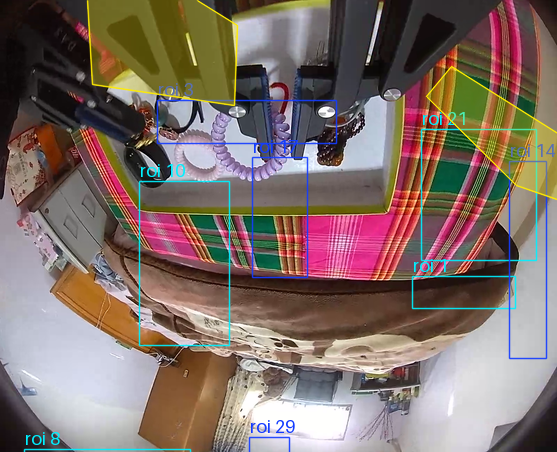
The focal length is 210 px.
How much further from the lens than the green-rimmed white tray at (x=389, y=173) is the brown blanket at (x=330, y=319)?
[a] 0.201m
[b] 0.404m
b

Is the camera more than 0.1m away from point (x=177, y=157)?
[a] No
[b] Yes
b

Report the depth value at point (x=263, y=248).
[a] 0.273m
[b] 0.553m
a

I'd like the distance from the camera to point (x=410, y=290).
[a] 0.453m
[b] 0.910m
a

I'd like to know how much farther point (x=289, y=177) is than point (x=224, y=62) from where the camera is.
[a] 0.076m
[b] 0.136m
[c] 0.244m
b

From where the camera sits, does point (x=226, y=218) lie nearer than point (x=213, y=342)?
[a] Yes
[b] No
a

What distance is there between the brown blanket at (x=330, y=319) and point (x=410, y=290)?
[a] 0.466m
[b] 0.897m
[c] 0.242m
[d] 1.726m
c

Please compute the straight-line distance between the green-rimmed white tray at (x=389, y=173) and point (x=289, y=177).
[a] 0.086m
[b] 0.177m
a

